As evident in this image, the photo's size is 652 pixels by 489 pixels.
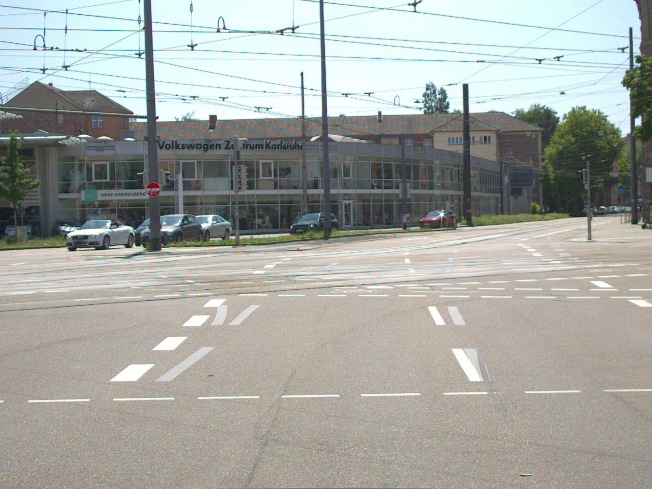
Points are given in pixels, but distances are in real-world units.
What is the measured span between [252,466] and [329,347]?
301 inches

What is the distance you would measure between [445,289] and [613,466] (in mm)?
16832

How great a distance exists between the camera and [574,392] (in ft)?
40.4

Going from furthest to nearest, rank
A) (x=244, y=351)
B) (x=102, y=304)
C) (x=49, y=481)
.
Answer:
(x=102, y=304)
(x=244, y=351)
(x=49, y=481)

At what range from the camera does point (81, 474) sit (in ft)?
27.2

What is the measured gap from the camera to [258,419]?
1069 cm

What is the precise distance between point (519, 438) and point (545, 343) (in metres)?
7.21

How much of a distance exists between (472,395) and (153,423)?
10.0 ft

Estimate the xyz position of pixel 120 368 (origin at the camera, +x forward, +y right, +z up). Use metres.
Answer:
(14.07, -2.08, -1.25)

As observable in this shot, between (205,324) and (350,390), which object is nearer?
(350,390)

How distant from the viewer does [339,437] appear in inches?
386

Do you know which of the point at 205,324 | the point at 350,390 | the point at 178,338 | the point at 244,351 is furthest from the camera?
the point at 205,324

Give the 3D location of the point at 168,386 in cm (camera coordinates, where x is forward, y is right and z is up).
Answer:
(1266, -142, -128)

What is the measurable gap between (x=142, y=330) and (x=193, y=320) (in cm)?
129

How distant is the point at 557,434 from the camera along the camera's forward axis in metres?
9.97

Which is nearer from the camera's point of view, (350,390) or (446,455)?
(446,455)

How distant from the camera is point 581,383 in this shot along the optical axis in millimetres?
12865

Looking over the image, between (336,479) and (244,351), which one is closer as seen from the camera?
(336,479)

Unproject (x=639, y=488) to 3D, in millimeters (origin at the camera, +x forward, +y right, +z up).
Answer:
(7876, 1772, -1365)

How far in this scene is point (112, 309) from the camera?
21406mm

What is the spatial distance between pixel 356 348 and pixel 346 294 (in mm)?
8126

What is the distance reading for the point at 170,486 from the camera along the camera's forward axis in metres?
7.92

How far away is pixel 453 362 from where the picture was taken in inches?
573
